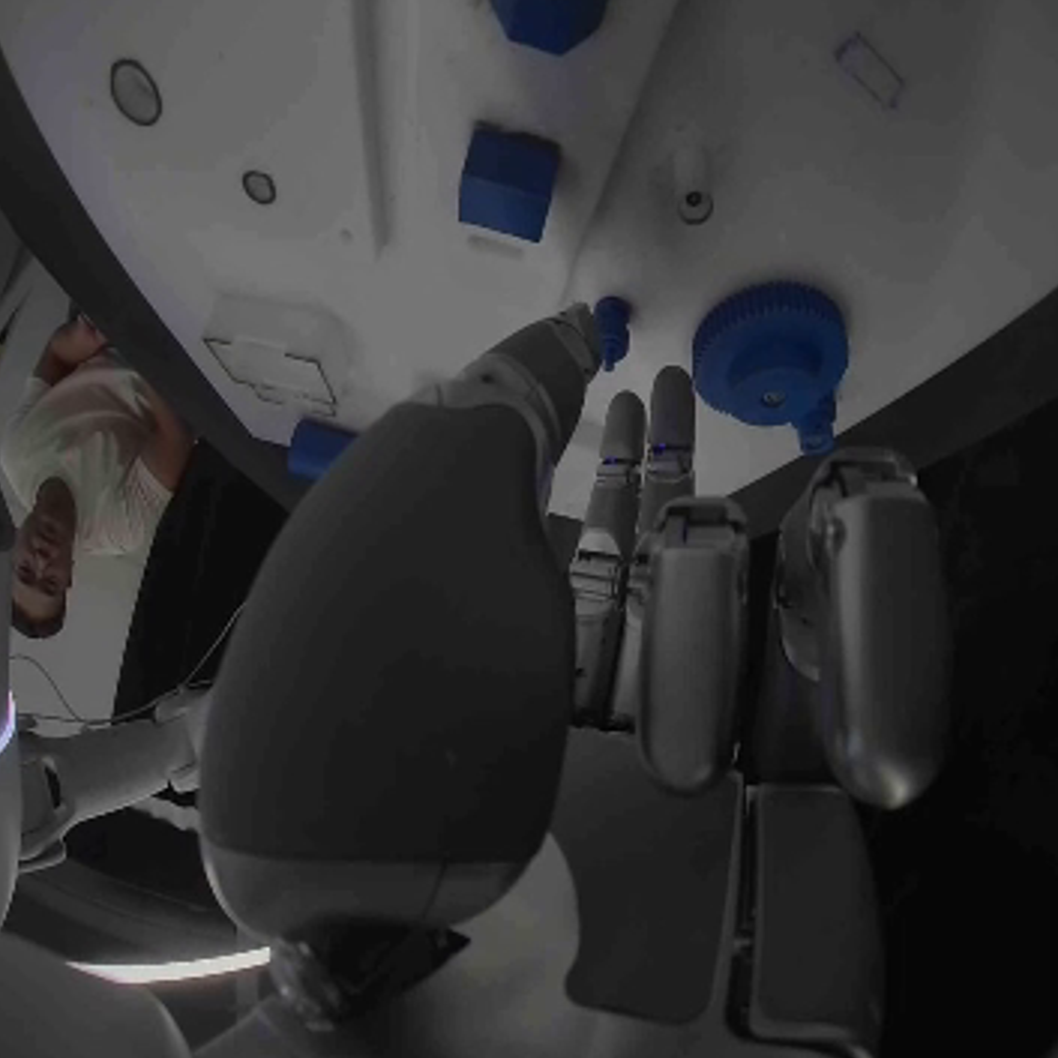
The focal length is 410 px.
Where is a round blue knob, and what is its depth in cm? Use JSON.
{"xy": [768, 352], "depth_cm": 12.1}
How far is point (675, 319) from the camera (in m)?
0.140
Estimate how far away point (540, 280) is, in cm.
12.7
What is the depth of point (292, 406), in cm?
25.3
